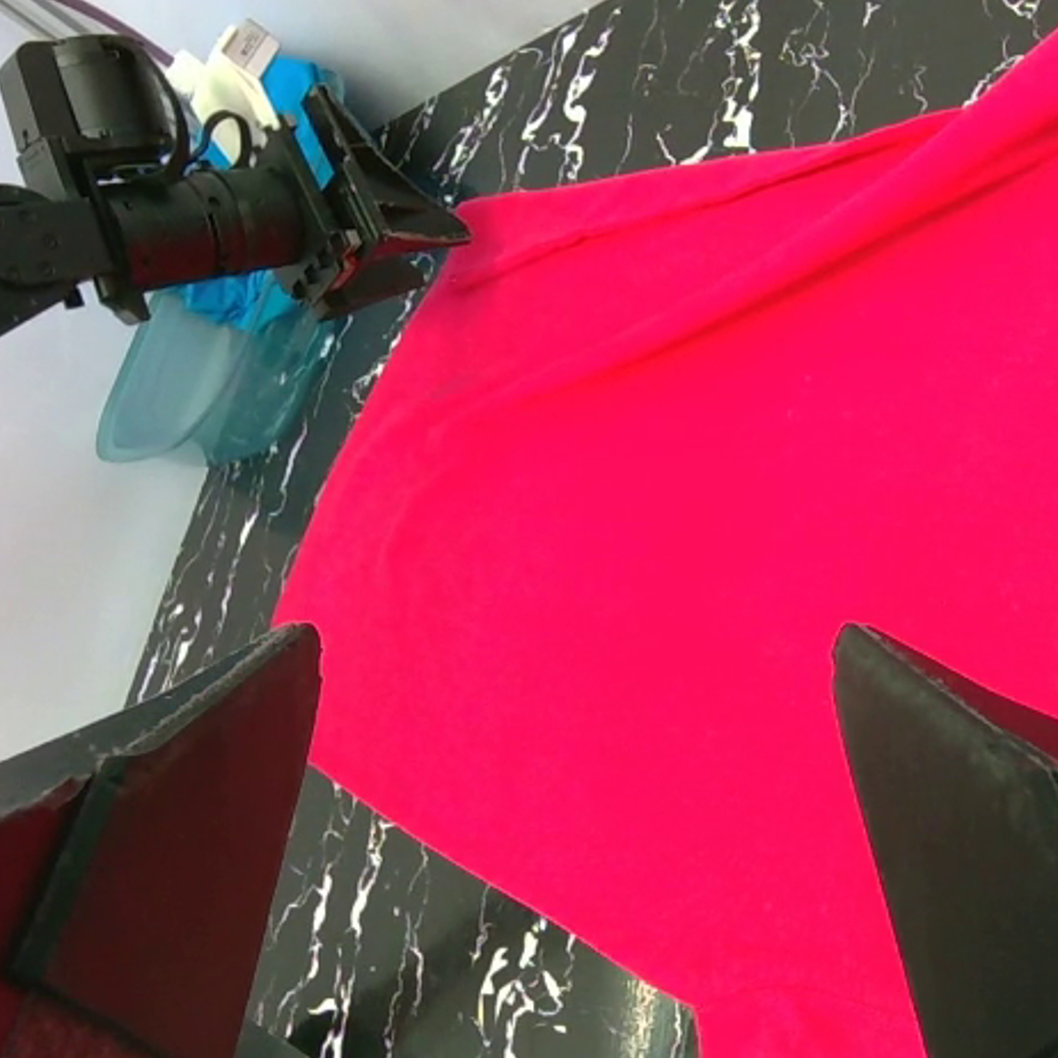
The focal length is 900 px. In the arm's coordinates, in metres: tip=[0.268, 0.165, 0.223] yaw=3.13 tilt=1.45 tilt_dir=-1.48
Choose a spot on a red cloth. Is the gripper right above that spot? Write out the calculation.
Red cloth: at (949, 379)
Going straight down, the gripper lands at: (997, 843)
Offset right in the image ≈ 0.025 m (measured parallel to the ground, though from here the point appears left of the landing spot)
Offset up in the image ≈ 0.173 m
Image right, in the arm's axes = (cos(yaw), sin(yaw)) = (cos(3.13), sin(3.13)) = (-1.000, 0.012)
Image up, in the arm's axes = (-sin(yaw), cos(yaw)) = (-0.012, -1.000)
Move = offset right × image right + offset up × image up = 0.025 × (-1.000, 0.012) + 0.173 × (-0.012, -1.000) = (-0.027, -0.173) m
Goal = tip + move = (0.268, 0.165) + (-0.027, -0.173) = (0.241, -0.008) m
Distance to move = √((-0.027)² + (-0.173)²) = 0.175 m
Lined up (within 0.02 m)? 0.175 ≥ 0.02, so no
